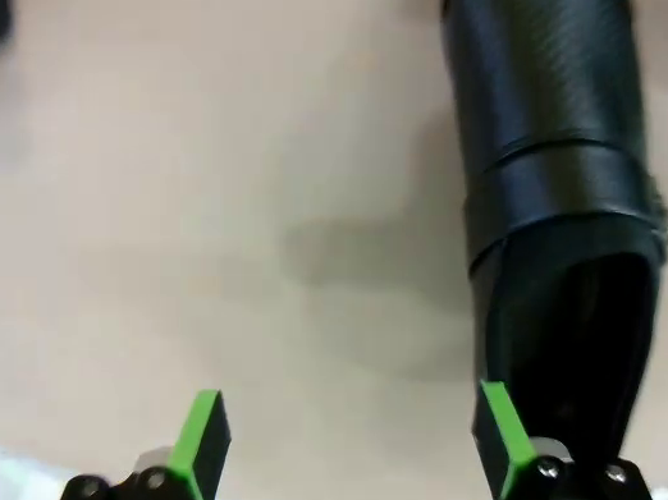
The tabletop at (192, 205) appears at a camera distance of 23.4 centimeters.
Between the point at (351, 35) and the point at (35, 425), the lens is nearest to the point at (351, 35).
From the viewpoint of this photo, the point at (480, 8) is 14.3 centimeters away.
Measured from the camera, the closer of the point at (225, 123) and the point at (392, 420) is the point at (225, 123).
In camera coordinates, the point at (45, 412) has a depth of 32.4 centimeters.
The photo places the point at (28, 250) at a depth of 26.3 centimeters.
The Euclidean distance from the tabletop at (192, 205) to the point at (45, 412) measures 25.1 centimeters.
